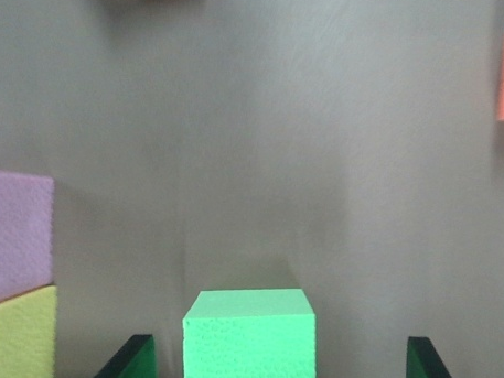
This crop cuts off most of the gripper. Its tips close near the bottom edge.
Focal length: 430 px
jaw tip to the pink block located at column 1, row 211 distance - 0.145 metres
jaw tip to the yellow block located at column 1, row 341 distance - 0.132 metres
